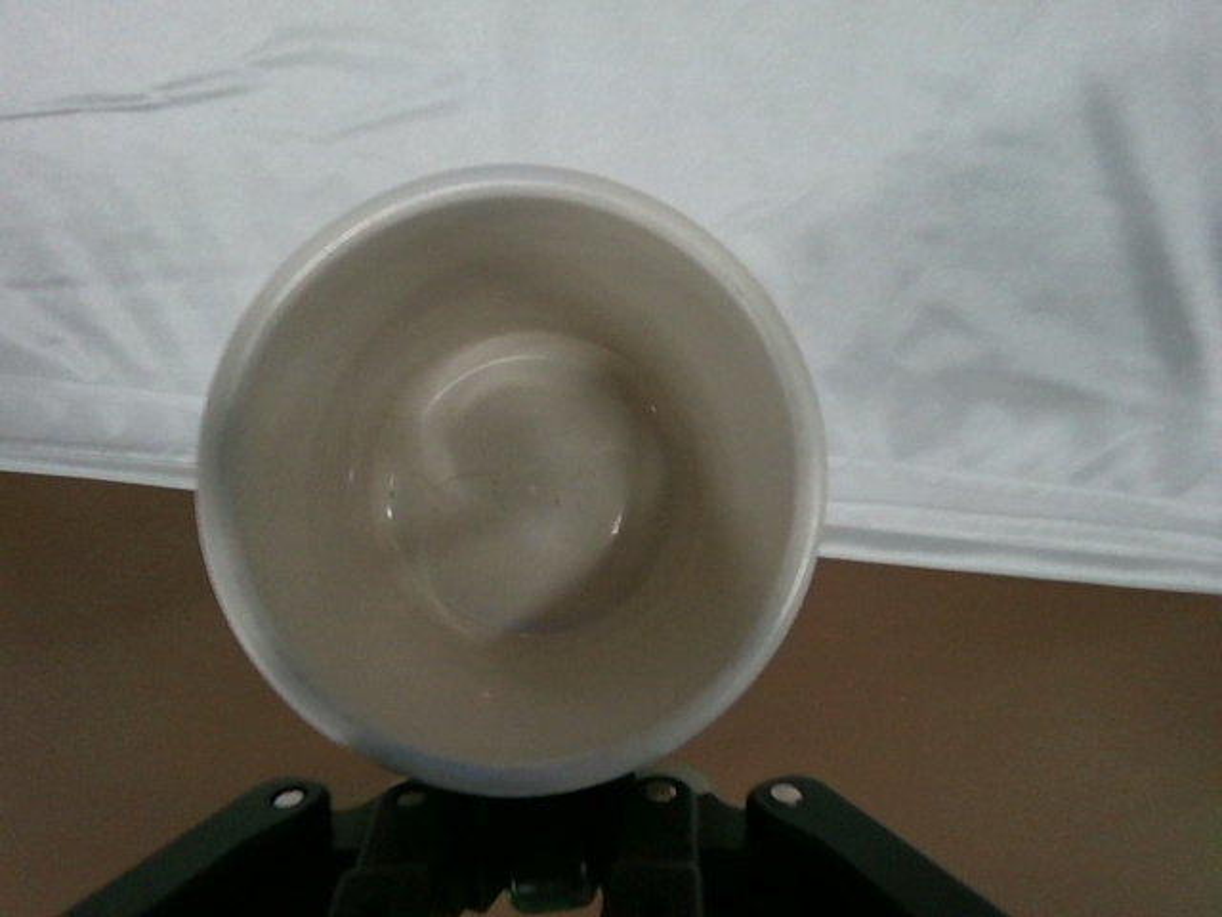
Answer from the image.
Is the cup at (510,495) less wide than 3.7 cm? -> nope
What horizontal direction, left or right, takes the cup at (510,495) to the white cloth at (969,191) in this picture? -> right
As the frame is displayed, does the white cloth at (969,191) sit down or up from the cup at (510,495)? -> up
Relative to the white cloth at (969,191), is the cup at (510,495) farther from or closer to the camera? -> closer
